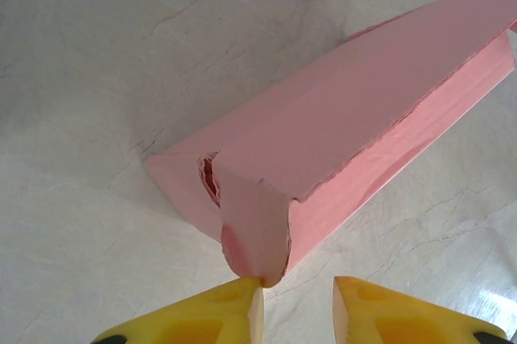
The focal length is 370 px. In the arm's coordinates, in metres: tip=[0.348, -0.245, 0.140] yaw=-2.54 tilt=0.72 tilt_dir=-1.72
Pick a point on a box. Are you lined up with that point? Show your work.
Box: at (376, 120)
Spot straight below the gripper: (182, 234)
Offset right in the image ≈ 0.018 m
Offset up in the image ≈ 0.045 m
Image right, in the arm's axes = (cos(yaw), sin(yaw)) = (cos(-2.54), sin(-2.54)) = (-0.824, -0.566)
Image up, in the arm's axes = (-sin(yaw), cos(yaw)) = (0.566, -0.824)
Move = offset right × image right + offset up × image up = 0.018 × (-0.824, -0.566) + 0.045 × (0.566, -0.824) = (0.011, -0.047) m
Goal = tip + move = (0.348, -0.245) + (0.011, -0.047) = (0.359, -0.292) m
Length of the move = √(0.011² + (-0.047)²) = 0.048 m
Lined up (within 0.02 m)? 0.048 ≥ 0.02, so no
